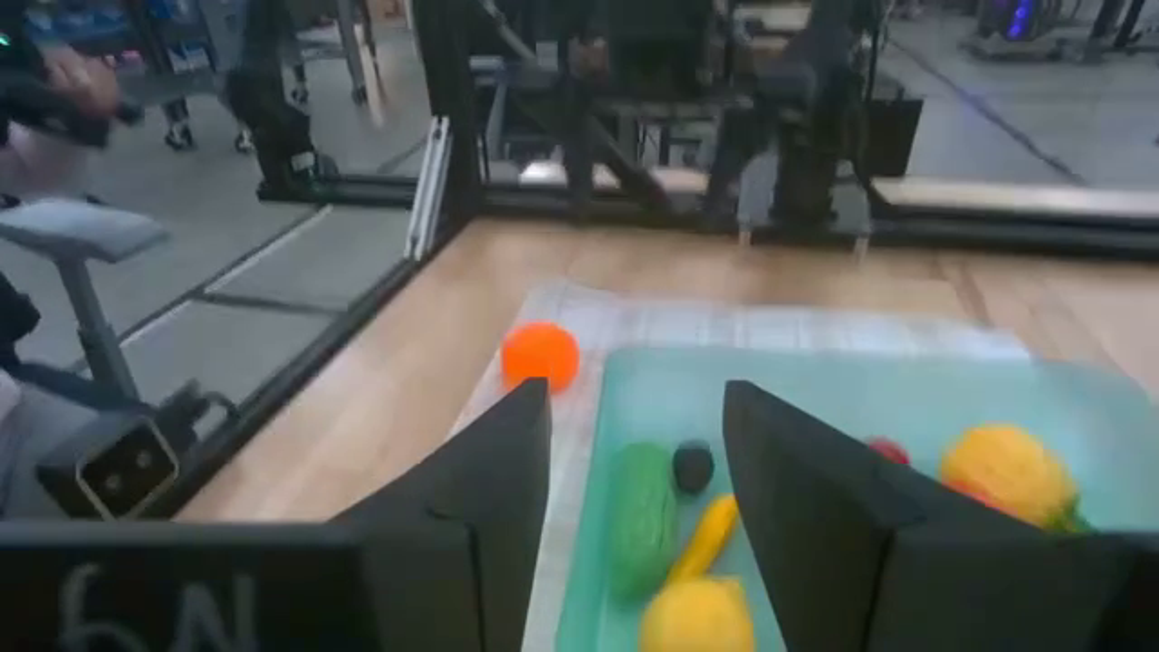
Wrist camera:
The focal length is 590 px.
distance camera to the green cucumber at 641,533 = 26.6 centimeters
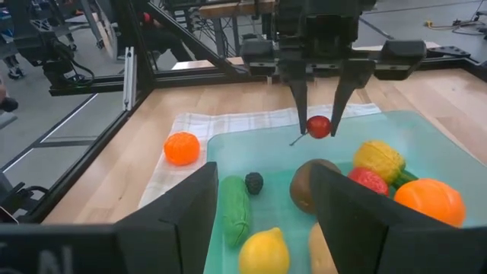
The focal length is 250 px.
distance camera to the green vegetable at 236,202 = 26.9 centimeters
